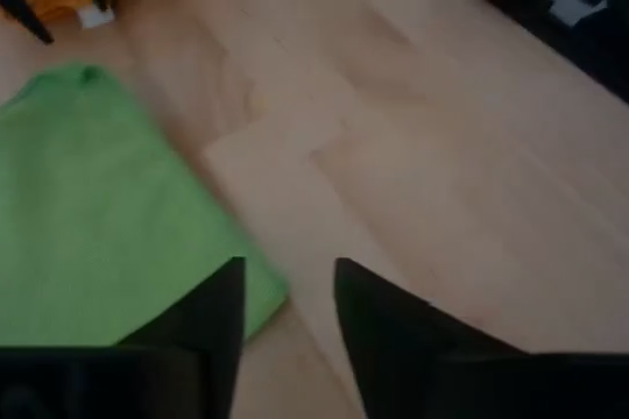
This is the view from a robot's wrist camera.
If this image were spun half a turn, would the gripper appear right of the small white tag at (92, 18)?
No.
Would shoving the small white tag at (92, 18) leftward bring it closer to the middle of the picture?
No.
